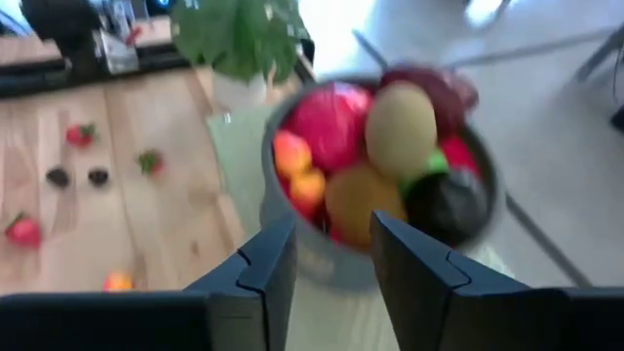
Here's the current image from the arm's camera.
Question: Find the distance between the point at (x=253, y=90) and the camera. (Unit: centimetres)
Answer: I'd say 51.0 centimetres.

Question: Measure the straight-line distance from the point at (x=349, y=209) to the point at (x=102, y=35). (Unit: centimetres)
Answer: That's roughly 60.9 centimetres.

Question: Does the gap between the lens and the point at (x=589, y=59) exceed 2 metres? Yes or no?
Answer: Yes

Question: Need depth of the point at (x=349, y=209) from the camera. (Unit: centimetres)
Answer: Approximately 22.8 centimetres.

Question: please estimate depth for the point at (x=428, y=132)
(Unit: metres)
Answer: 0.218 metres, roughly.

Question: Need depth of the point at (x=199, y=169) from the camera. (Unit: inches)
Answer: It's roughly 19.2 inches from the lens.

